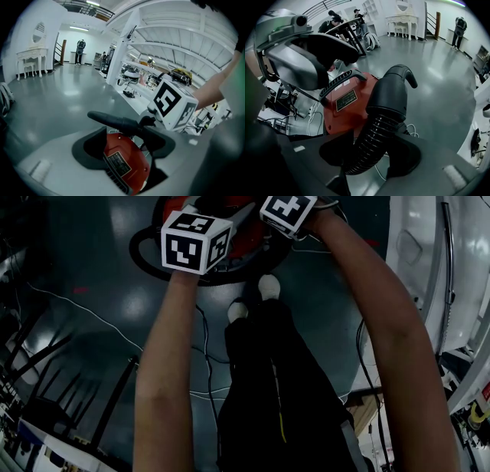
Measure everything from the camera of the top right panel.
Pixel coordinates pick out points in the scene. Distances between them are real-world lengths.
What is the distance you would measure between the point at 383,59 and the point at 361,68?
38.9cm

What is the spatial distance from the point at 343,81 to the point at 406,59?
107.8 centimetres

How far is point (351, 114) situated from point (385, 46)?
175.6 cm

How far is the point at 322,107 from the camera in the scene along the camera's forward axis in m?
0.818

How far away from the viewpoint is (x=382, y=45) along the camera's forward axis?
1.252 m

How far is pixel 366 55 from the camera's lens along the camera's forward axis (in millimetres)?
1159

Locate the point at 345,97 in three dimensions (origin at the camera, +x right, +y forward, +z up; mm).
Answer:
(-55, 143, 1)

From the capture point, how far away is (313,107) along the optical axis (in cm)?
93.6

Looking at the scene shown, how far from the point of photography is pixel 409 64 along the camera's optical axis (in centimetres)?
68.0

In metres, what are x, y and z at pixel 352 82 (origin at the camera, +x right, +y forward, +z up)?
(-0.042, 0.164, 0.044)

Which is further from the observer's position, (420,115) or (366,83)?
(420,115)

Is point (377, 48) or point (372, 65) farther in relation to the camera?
point (377, 48)

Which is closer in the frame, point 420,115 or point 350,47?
point 350,47

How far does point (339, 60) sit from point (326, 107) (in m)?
1.974

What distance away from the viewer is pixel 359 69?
0.951m

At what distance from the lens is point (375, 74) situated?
0.780 m

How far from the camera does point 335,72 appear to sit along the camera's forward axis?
1.210m

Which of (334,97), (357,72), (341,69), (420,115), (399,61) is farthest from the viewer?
(341,69)

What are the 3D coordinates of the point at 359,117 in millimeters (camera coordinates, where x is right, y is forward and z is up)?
(-14, 104, -34)

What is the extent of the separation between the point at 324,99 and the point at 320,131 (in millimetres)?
853

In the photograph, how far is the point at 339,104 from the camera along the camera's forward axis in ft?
0.458

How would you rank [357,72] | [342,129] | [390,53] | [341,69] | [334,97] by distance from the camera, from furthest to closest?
[341,69] > [390,53] > [334,97] > [357,72] > [342,129]

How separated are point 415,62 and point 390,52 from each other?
1.784 ft
